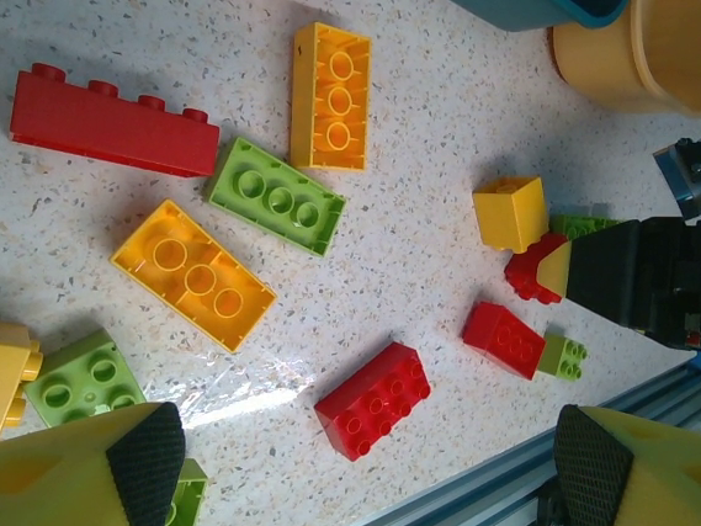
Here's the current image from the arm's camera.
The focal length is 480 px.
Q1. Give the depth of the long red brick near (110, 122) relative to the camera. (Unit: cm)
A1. 16.0

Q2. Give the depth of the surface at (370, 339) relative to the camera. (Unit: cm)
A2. 27.9

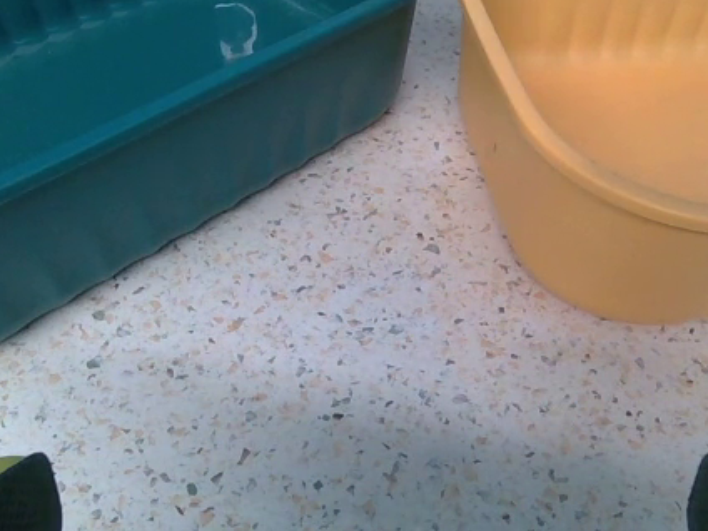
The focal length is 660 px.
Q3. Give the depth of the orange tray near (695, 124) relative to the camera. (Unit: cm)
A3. 26.0

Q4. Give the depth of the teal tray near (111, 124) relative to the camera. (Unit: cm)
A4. 16.2

